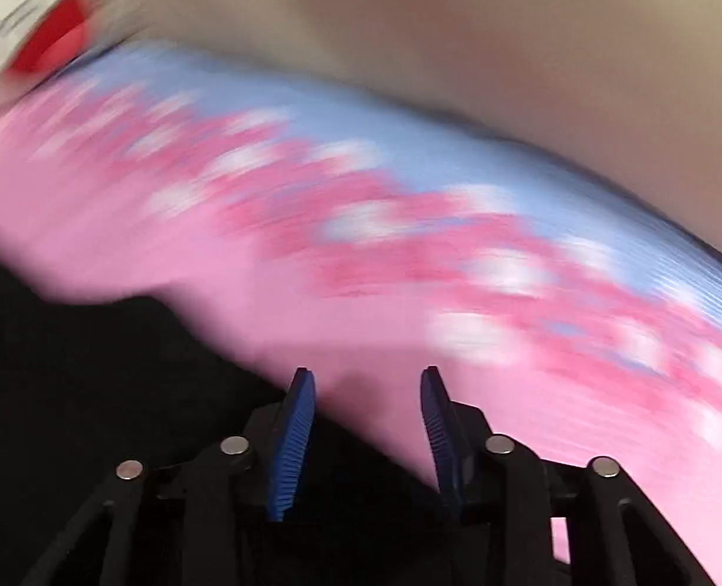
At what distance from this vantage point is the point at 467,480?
6.8cm

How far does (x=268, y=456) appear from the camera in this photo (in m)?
0.073

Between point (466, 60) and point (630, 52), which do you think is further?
point (466, 60)

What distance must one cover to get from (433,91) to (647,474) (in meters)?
0.252

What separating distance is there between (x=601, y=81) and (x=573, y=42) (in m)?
0.034

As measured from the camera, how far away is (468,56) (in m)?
0.181

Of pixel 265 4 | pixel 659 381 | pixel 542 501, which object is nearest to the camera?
pixel 542 501

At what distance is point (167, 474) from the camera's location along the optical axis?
6.8cm

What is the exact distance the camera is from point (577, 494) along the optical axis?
0.200ft

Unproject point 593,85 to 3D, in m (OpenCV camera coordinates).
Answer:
(0.142, -0.127, 0.162)

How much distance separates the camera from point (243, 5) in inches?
7.11

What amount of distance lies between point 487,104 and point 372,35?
90mm

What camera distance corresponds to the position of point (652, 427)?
102mm

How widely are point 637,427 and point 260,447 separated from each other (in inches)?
5.14

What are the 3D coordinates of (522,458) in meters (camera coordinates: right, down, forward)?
(0.035, 0.036, 0.068)

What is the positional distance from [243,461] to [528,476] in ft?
0.195

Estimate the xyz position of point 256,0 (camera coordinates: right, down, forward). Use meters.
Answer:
(-0.071, -0.191, 0.175)

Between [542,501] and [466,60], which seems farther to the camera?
[466,60]

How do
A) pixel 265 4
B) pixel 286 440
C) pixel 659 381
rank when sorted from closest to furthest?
pixel 286 440, pixel 659 381, pixel 265 4

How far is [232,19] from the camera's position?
0.195 meters

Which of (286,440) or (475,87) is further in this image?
(475,87)

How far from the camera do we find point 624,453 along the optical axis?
95 mm

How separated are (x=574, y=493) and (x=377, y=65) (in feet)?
0.837
